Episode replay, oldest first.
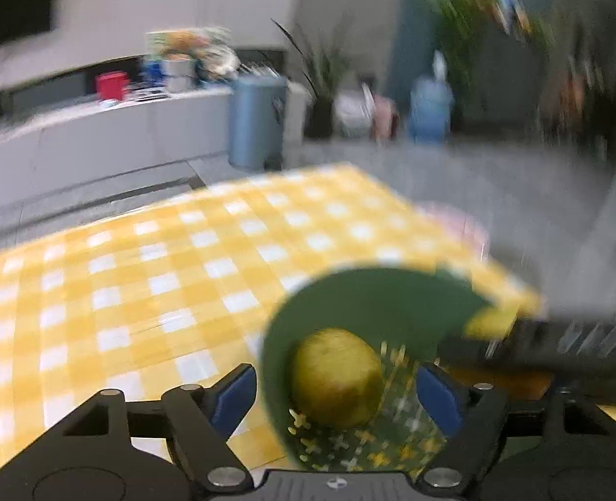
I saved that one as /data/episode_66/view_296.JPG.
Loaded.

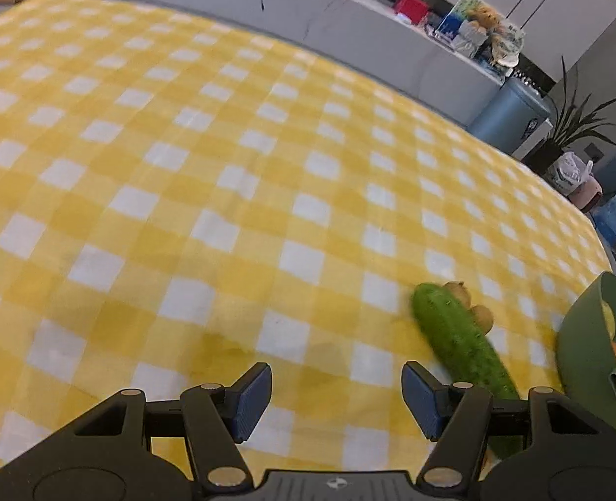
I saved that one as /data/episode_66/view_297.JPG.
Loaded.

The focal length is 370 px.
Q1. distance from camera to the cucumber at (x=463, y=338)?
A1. ~22.5cm

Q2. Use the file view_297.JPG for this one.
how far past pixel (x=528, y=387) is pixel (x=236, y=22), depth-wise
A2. ~109.9cm

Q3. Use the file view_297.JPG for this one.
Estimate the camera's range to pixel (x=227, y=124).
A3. ~30.6cm

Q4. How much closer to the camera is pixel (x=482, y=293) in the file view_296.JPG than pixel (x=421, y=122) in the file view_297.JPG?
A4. 22.0cm

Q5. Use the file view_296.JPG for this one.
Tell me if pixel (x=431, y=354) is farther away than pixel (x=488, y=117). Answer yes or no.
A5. no

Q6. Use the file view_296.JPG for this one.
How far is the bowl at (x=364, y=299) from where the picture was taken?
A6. ~26.4cm

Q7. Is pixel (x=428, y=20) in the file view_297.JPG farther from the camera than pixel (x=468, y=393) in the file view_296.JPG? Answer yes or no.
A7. yes

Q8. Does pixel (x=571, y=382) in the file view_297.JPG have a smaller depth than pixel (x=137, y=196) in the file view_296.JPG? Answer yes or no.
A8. yes

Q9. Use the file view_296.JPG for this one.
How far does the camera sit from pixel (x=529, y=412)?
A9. ~7.8cm

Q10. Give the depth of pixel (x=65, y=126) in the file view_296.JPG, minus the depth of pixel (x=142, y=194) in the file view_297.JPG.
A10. 92.8cm

